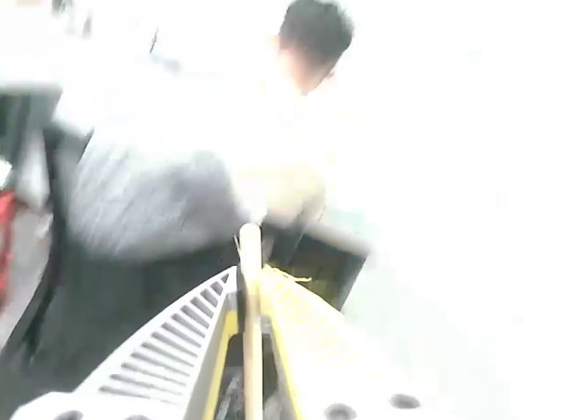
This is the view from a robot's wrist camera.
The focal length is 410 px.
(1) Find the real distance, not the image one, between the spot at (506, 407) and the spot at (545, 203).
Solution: They're about 479 mm apart.
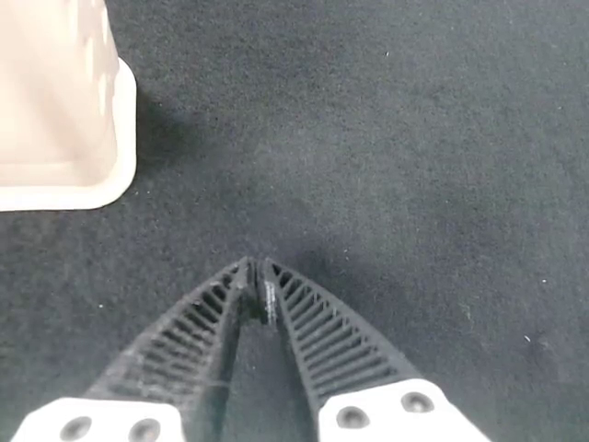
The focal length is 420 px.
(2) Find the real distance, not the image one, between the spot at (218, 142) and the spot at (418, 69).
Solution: They're about 109 mm apart.
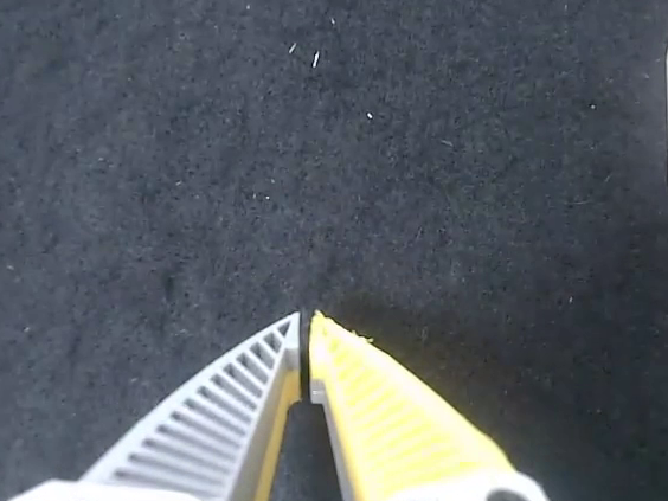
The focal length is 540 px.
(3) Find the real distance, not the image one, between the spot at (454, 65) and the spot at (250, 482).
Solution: They're about 129 mm apart.
